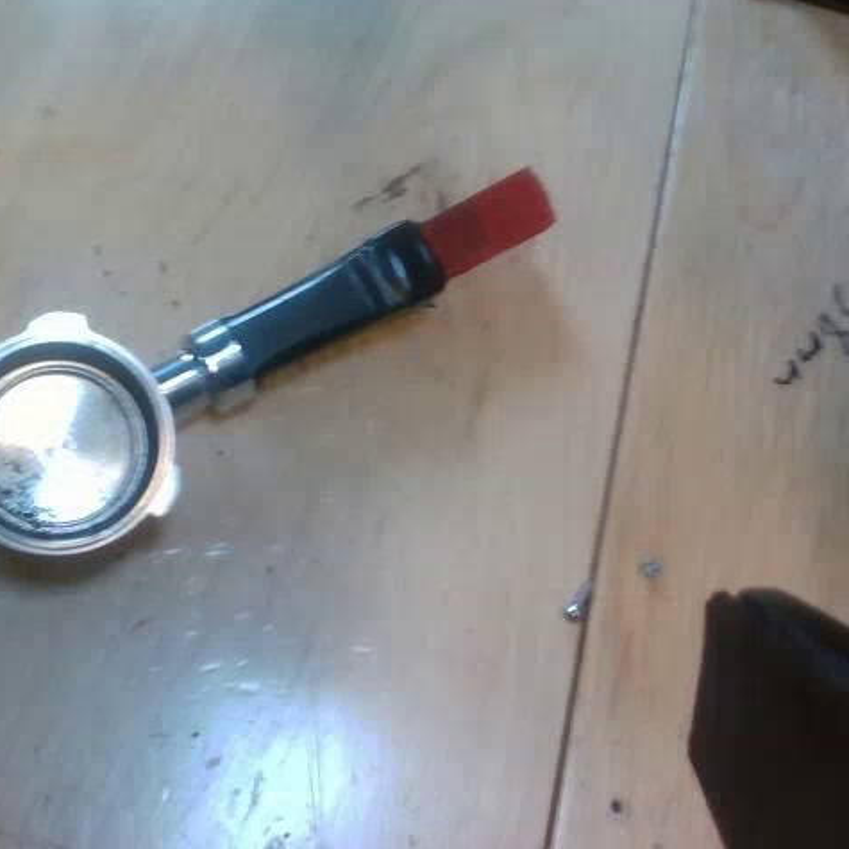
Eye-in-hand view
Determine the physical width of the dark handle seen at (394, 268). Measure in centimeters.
From the image, the width of the dark handle seen at (394, 268) is estimated at 2.1 centimeters.

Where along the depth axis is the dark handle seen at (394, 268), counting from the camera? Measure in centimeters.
The dark handle seen at (394, 268) lies at roughly 34.1 centimeters from the camera.

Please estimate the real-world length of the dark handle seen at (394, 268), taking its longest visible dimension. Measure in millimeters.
At full length, the dark handle seen at (394, 268) measures close to 69 millimeters.

